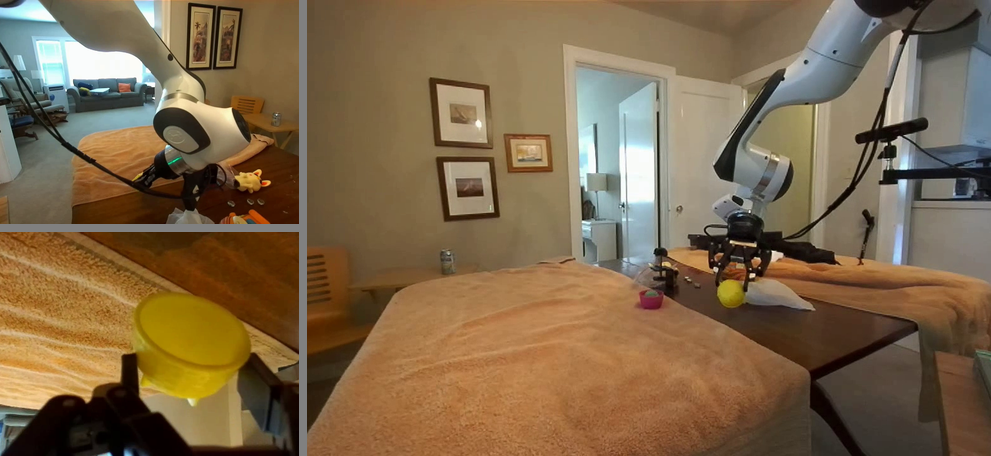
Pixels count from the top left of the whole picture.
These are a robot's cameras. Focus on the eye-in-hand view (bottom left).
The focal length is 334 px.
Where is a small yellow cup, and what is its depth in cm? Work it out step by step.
Location: (193, 335)
Opposite edges: (132, 326), (239, 368)
Apparent size = sqrt((239 - 132)^2 + (368 - 326)^2) = 115 px
Physical size ≈ 5.1 cm
Depth = focal length * physical size / apparent size = 334 * 5.1 / 115 = 14.8 cm
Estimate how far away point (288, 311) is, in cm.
26.7
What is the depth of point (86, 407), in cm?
12.0
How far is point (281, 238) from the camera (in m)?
0.189
